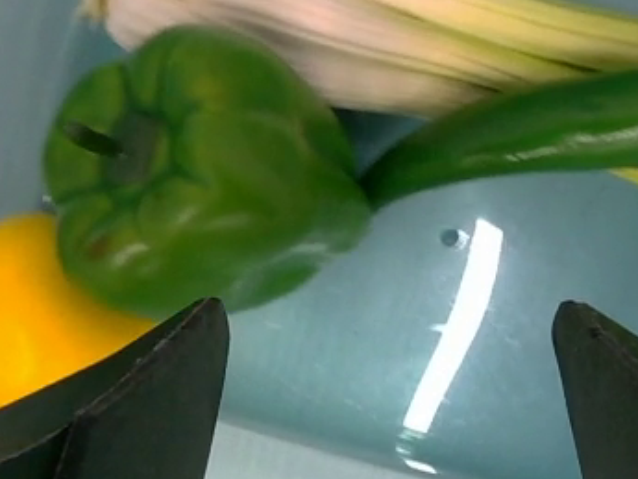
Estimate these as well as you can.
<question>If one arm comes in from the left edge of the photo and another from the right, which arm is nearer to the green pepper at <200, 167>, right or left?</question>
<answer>left</answer>
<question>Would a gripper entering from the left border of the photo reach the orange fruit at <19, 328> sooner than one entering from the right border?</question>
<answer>yes</answer>
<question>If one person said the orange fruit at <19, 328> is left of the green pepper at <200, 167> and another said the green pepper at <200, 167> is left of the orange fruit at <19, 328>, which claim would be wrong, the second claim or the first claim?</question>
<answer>the second claim</answer>
